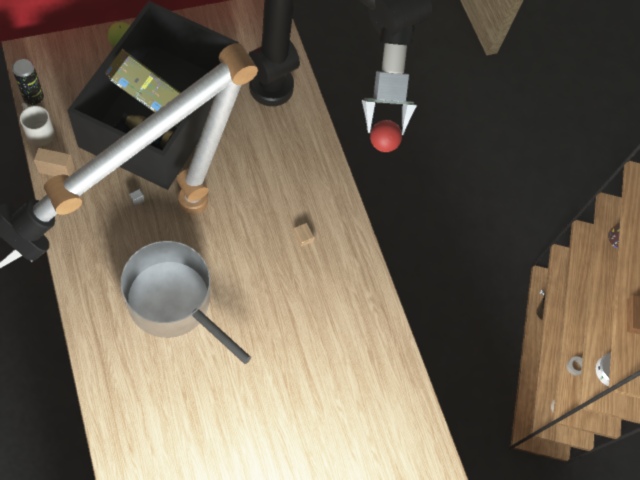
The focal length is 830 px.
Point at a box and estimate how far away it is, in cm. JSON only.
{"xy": [141, 82], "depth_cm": 193.7}
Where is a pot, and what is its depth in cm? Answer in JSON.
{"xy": [171, 293], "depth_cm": 198.8}
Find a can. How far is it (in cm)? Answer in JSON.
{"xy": [28, 81], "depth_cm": 206.6}
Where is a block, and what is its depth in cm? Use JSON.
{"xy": [303, 234], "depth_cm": 206.7}
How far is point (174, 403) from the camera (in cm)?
188.5
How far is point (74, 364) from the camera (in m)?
1.896
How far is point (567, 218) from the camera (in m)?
2.927
